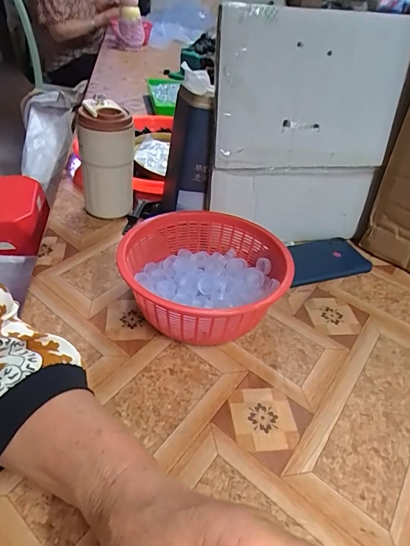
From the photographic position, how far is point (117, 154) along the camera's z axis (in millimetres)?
553

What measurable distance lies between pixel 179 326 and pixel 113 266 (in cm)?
17.8

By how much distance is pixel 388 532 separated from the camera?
0.990ft

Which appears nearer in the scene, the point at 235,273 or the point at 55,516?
the point at 55,516

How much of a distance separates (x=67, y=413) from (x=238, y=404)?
0.171m

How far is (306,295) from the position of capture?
51.5 centimetres

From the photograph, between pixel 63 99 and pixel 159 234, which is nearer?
pixel 159 234

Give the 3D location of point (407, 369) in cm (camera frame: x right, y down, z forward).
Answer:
(21.5, 10.2, 42.9)

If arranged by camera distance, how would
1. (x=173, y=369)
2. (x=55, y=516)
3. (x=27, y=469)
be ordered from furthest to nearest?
(x=173, y=369) > (x=55, y=516) > (x=27, y=469)

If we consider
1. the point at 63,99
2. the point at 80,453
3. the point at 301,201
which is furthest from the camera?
the point at 63,99

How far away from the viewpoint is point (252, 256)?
501 millimetres

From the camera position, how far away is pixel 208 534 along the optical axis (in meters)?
0.178

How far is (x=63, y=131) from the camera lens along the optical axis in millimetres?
2061

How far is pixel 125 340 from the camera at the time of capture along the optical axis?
432 mm

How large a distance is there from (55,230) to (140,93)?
0.782m

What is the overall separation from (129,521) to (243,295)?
0.274 m

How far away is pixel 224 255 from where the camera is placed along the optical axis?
0.509 m

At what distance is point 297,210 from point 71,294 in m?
0.321

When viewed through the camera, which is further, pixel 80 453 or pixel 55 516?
pixel 55 516

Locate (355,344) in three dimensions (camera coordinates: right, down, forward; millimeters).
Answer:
(169, 81, 452)

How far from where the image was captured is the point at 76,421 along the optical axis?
0.254 m

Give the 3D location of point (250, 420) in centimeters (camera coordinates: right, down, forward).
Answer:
(4.1, 13.4, 36.7)

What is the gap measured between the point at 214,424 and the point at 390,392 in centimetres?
18.3
